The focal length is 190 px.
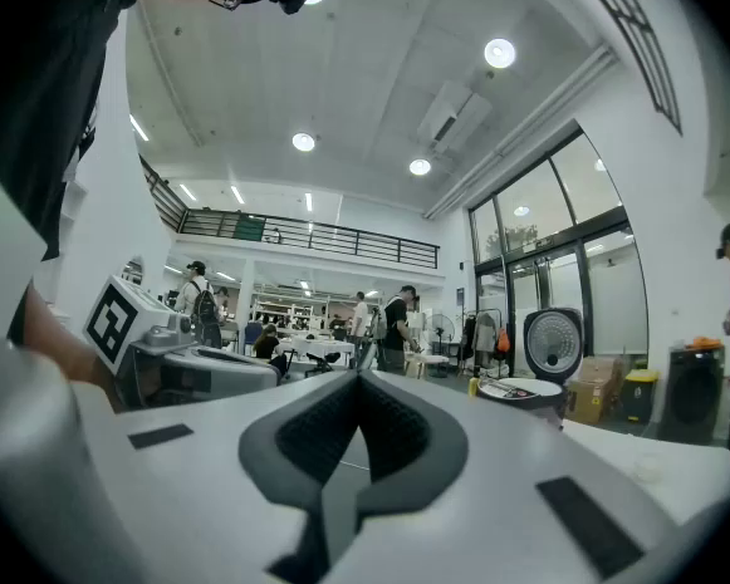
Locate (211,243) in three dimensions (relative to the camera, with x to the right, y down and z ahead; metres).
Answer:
(-3.946, -1.206, 3.982)

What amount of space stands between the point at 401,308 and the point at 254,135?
19.393 ft

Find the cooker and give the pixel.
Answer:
(530,396)

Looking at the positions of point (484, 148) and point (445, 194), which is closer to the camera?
point (484, 148)

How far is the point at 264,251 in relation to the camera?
428.7 centimetres

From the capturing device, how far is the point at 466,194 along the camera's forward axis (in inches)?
176.17

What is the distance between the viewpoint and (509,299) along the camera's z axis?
350.4cm

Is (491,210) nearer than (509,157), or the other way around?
(509,157)

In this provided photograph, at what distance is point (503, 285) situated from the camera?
3738mm

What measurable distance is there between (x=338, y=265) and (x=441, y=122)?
13.062 feet

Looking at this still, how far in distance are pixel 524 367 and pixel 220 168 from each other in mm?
9861

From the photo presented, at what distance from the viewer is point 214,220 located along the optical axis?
14.300ft

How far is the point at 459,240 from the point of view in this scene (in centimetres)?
494.7

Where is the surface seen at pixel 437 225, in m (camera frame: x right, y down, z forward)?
(2.509, -2.265, 6.032)

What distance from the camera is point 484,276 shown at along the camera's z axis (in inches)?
170.93

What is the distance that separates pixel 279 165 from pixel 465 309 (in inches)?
264.79

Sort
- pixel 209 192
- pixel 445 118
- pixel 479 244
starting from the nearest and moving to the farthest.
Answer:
pixel 445 118
pixel 479 244
pixel 209 192

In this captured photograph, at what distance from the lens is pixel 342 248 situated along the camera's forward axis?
5143 mm
